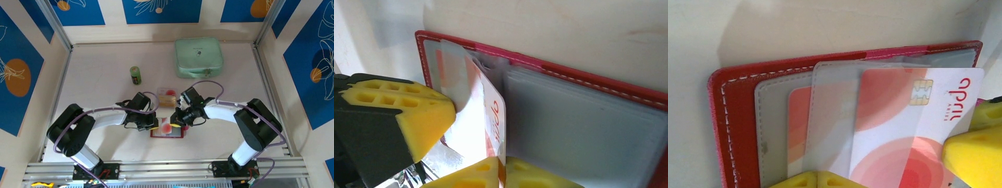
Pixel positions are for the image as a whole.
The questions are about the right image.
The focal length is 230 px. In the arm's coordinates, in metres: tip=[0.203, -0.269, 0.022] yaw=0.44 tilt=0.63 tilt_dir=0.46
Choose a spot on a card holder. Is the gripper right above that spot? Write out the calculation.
Card holder: pixel (736, 127)
Spot straight below the gripper: (806, 172)
Error right in the picture ≈ -0.027 m
Error up in the picture ≈ 0.035 m
Picture right, in the arm's axes = (cos(yaw), sin(yaw)) = (cos(0.44), sin(0.44)) = (0.905, 0.426)
Picture up, in the arm's axes = (-sin(yaw), cos(yaw)) = (-0.426, 0.905)
Move = error right × picture right + error up × picture up = -0.027 × (0.905, 0.426) + 0.035 × (-0.426, 0.905) = (-0.039, 0.020) m
Goal = tip + move = (0.203, -0.269) + (-0.039, 0.020) = (0.164, -0.249) m
Distance to move = √((-0.039)² + 0.020²) = 0.044 m
Lined up (within 0.02 m)? 0.044 ≥ 0.02, so no
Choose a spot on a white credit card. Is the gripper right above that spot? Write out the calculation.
White credit card: pixel (907, 133)
Spot straight below the gripper: (806, 172)
Error right in the picture ≈ 0.044 m
Error up in the picture ≈ 0.011 m
Picture right, in the arm's axes = (cos(yaw), sin(yaw)) = (cos(0.44), sin(0.44)) = (0.905, 0.426)
Picture up, in the arm's axes = (-sin(yaw), cos(yaw)) = (-0.426, 0.905)
Move = error right × picture right + error up × picture up = 0.044 × (0.905, 0.426) + 0.011 × (-0.426, 0.905) = (0.035, 0.029) m
Goal = tip + move = (0.203, -0.269) + (0.035, 0.029) = (0.238, -0.240) m
Distance to move = √(0.035² + 0.029²) = 0.045 m
Lined up (within 0.02 m)? 0.045 ≥ 0.02, so no
